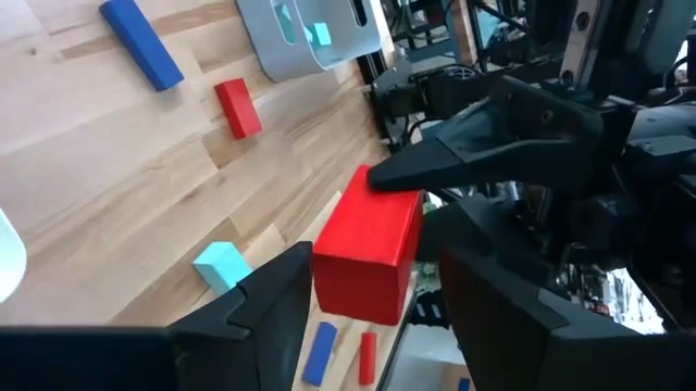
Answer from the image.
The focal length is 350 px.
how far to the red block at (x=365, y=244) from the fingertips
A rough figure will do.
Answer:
11 millimeters.
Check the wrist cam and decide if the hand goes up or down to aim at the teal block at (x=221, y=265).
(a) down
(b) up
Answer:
a
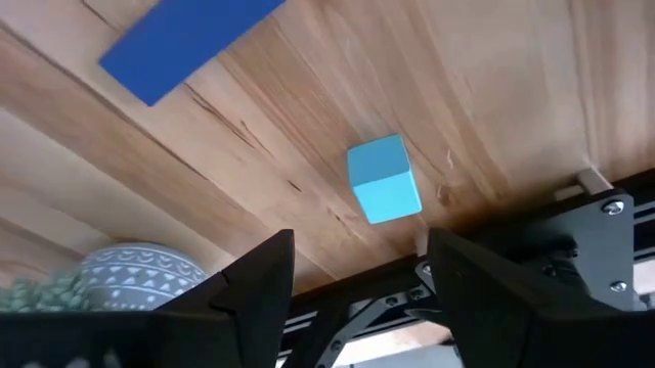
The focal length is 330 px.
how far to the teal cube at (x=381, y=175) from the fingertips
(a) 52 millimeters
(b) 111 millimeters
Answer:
a
